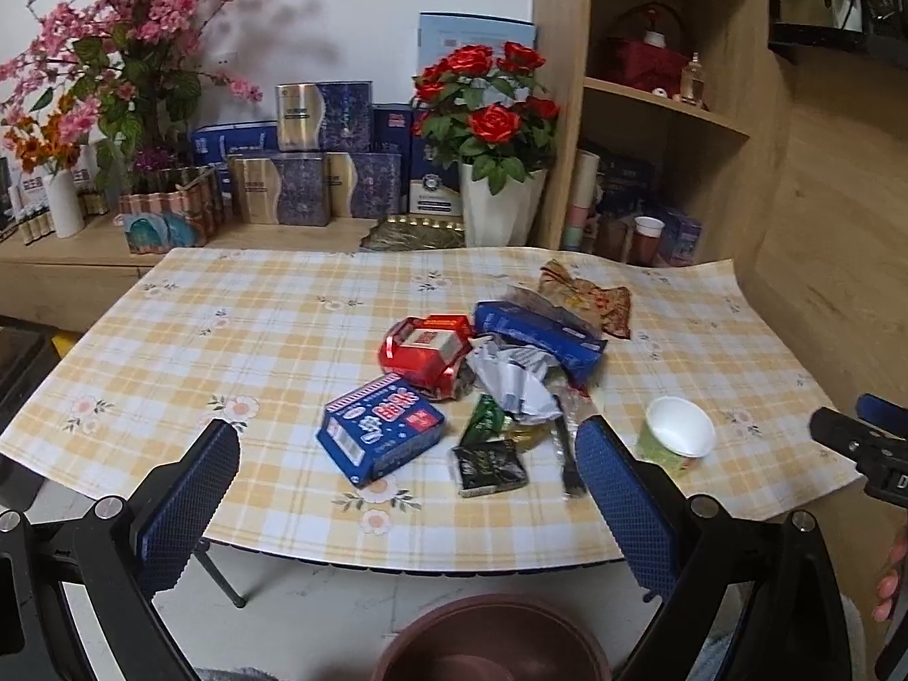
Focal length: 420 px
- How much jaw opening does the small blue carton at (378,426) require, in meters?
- 0.104 meters
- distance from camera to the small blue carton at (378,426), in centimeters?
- 36.1 centimeters
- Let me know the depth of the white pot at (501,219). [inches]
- 29.9 inches
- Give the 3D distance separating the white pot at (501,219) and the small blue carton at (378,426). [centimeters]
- 52.3 centimeters
